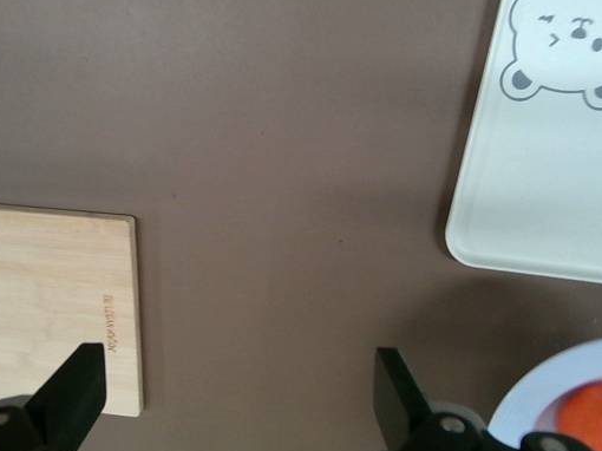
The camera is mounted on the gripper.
Gripper needs to go left or right to reach the board at x=18, y=307? left
Distance from the jaw tips to the board at x=18, y=307 along the approach axis? In centimetres, please. Round it. Spell it out. thirty-one centimetres
